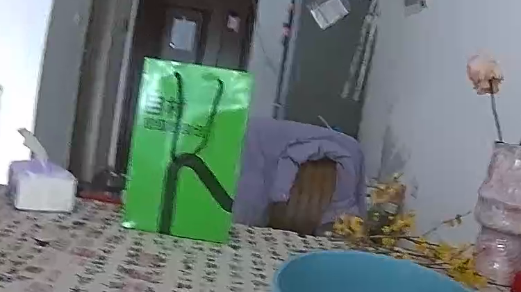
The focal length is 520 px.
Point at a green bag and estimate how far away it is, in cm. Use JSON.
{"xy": [192, 111], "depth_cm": 83.9}
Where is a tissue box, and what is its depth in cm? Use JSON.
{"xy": [42, 186], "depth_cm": 85.2}
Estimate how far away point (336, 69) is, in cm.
352.2
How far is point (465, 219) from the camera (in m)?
1.78
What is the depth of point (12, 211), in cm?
81.6
